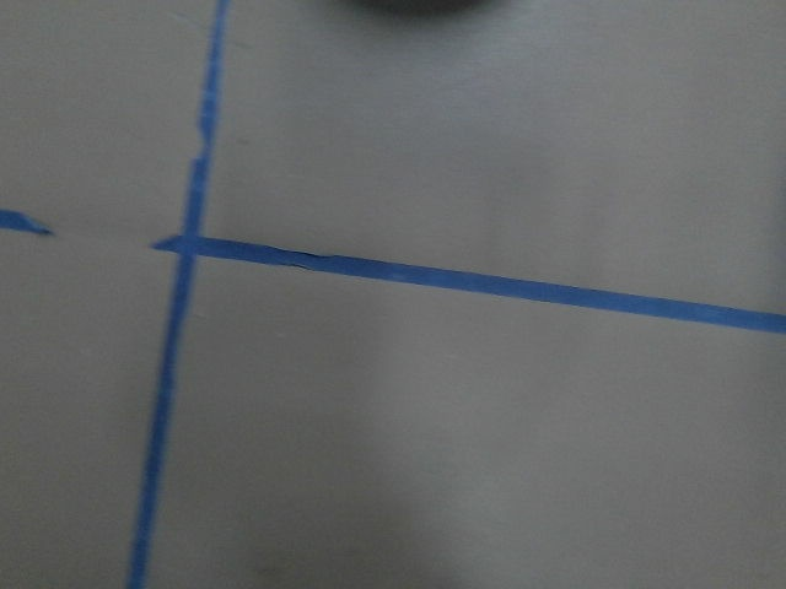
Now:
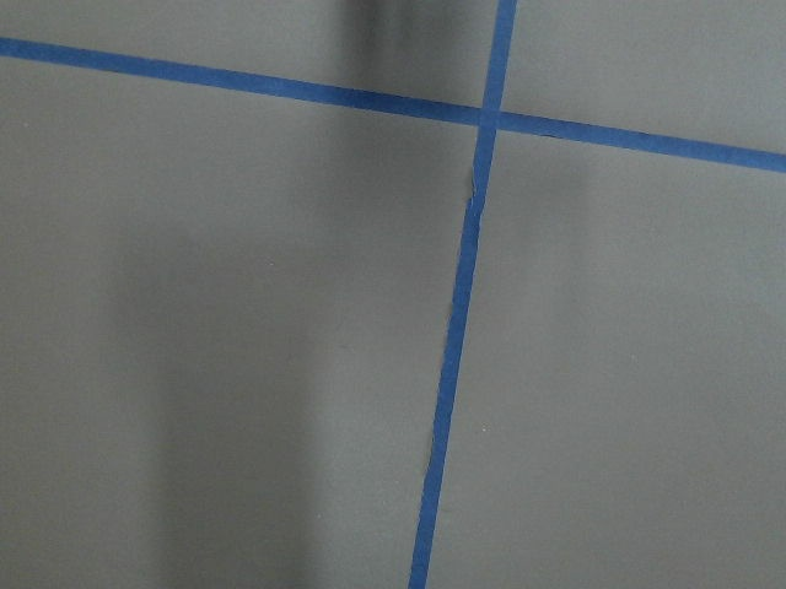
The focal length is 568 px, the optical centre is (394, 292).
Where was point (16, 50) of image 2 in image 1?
[444, 280]
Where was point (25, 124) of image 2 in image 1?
[449, 354]
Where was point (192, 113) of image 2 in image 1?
[621, 342]
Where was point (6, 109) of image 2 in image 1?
[431, 339]
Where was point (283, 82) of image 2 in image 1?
[715, 310]
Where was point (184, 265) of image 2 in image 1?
[607, 495]
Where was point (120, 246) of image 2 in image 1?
[542, 476]
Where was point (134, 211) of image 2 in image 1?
[558, 441]
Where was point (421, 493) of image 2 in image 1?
out of view
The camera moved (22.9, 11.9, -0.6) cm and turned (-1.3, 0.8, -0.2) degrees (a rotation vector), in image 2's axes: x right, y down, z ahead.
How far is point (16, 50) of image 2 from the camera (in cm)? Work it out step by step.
In image 1: (444, 280)
Lens distortion: small
Corrected for the turn = (444, 280) rotated by (1.3, -0.8, 0.2) degrees = (436, 267)
Disparity in x = 436 - 16 = 420 px
Pixels from centre = 436 - 394 = 42 px
Depth = (focal length * move right - pixels from centre * move ahead) / disparity = (568 * 22.9 - 42 * (-0.6)) / 420 = (13007.2 - (-25.2)) / 420 = 13032.4 / 420 = 31.0 cm
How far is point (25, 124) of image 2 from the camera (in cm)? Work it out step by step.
In image 1: (449, 354)
Lens distortion: small
Corrected for the turn = (449, 354) rotated by (1.3, -0.8, 0.2) degrees = (441, 341)
Disparity in x = 441 - 25 = 416 px
Pixels from centre = 441 - 394 = 47 px
Depth = (focal length * move right - pixels from centre * move ahead) / disparity = (568 * 22.9 - 47 * (-0.6)) / 416 = (13007.2 - (-28.2)) / 416 = 13035.4 / 416 = 31.3 cm
